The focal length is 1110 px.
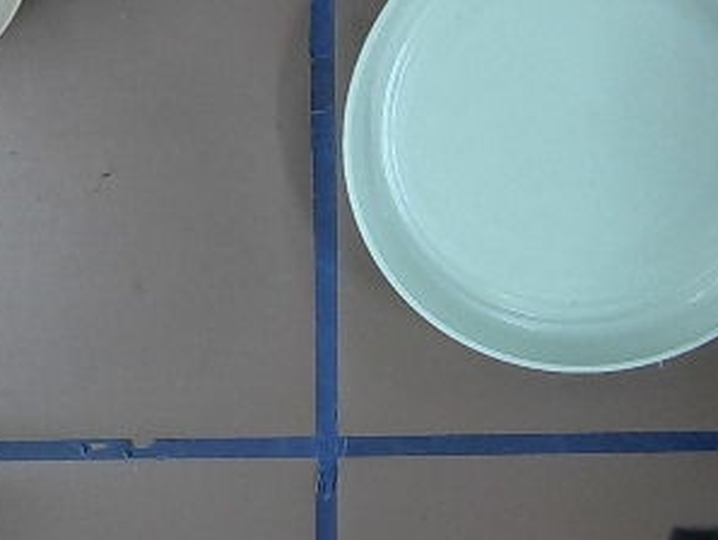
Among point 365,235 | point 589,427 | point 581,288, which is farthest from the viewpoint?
point 589,427

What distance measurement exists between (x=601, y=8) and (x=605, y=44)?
1.5cm

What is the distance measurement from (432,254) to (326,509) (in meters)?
0.14

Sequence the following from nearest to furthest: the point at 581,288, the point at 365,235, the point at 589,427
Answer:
the point at 365,235, the point at 581,288, the point at 589,427

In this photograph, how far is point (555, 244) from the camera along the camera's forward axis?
486mm

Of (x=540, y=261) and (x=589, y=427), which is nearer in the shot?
(x=540, y=261)

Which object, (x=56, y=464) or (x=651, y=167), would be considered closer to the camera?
(x=651, y=167)

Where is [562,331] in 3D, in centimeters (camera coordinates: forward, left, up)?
(49.4, -8.6, -2.5)

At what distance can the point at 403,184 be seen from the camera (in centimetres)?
46.8

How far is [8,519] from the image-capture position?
52.5cm

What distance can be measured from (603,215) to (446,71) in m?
0.09

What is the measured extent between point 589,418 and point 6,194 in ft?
0.91

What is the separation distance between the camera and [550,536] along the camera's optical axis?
54.3 centimetres

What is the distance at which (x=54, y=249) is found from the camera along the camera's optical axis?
1.581 feet

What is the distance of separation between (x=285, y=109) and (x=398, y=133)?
0.05 metres

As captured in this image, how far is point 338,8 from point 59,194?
0.475ft

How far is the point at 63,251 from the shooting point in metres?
0.48

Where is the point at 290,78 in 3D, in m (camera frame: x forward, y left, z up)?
(0.463, 0.029, 0.080)

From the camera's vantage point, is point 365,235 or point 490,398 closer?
point 365,235

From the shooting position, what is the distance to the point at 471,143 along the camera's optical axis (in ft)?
1.53

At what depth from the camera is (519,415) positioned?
0.52 meters

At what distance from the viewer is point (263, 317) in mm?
498

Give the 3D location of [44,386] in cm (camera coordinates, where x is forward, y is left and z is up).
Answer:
(50.4, 14.3, -5.3)
